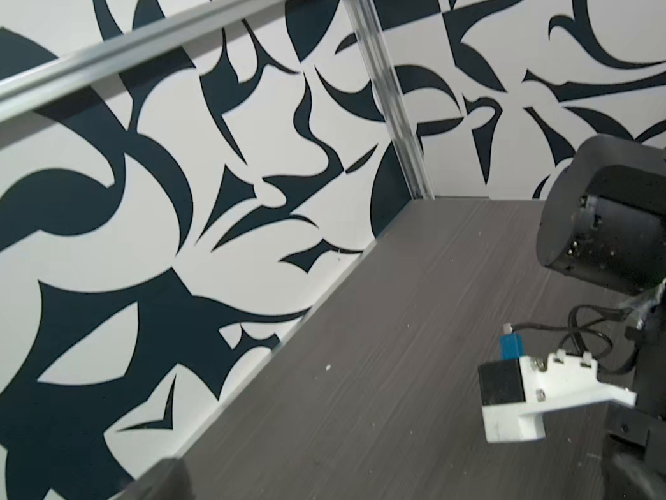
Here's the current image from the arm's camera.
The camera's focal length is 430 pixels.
<question>What's the z-distance of the spot at (294, 206) from the camera? I need it in centimetres. A rough figure will do. Format: JSON</question>
<answer>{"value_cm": 72}</answer>
<question>What's the z-distance of the spot at (441, 232) from the camera? I need it in centimetres. A rough figure will do. Format: JSON</question>
<answer>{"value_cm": 72}</answer>
<question>What's the z-distance of the spot at (88, 133) from the camera? I need it in centimetres. A rough figure will do. Format: JSON</question>
<answer>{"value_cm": 53}</answer>
<question>What's the z-distance of the spot at (186, 352) from the camera? I need it in centimetres. A rough figure will do. Format: JSON</question>
<answer>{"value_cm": 62}</answer>
